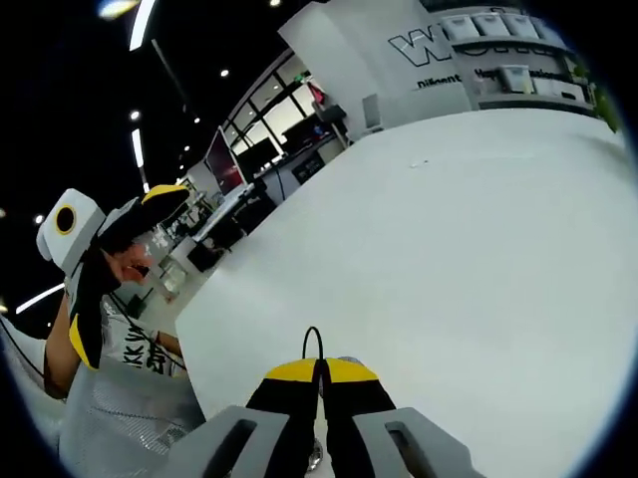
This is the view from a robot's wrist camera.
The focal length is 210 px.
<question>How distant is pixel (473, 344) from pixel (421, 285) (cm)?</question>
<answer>Around 8 centimeters</answer>
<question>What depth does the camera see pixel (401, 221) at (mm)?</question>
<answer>Around 283 millimeters</answer>
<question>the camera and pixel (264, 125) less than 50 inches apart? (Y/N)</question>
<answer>N</answer>
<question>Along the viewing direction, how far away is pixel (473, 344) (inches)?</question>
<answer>Around 5 inches</answer>
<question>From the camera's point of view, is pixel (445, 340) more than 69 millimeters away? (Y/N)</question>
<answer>Y</answer>
